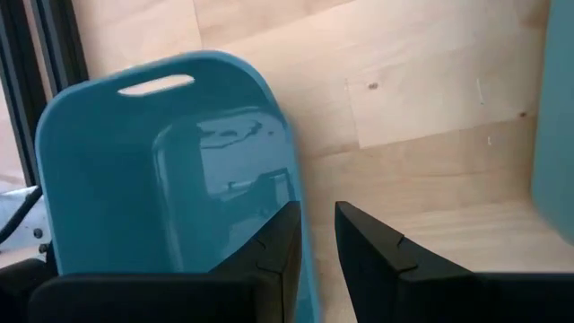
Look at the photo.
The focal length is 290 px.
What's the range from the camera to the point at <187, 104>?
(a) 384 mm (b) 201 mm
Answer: b
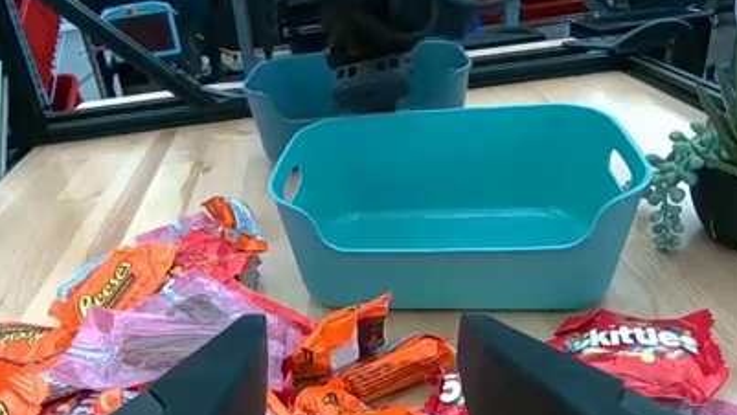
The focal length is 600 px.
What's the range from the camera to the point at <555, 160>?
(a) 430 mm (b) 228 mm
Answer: a
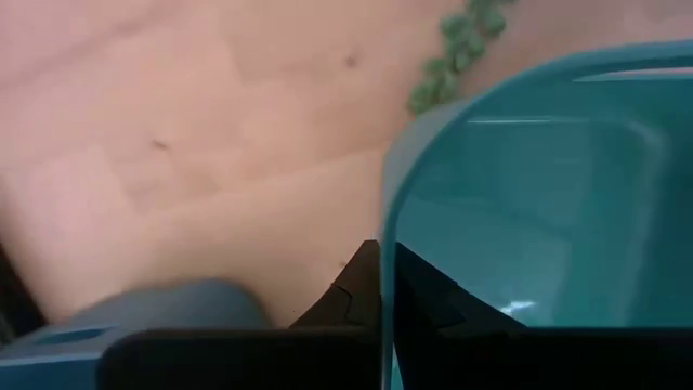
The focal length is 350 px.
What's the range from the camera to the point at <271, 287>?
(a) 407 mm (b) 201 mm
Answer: b
